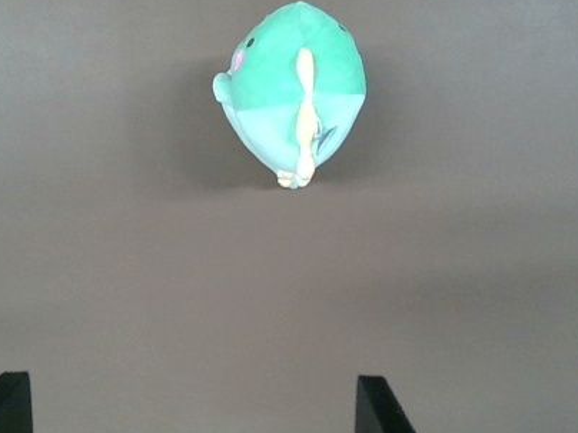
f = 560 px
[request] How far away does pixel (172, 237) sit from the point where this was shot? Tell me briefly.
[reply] Depth: 0.586 m.
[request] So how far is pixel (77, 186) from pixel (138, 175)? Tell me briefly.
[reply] Just about 0.066 m.
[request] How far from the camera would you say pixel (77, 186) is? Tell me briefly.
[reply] Depth: 0.567 m.
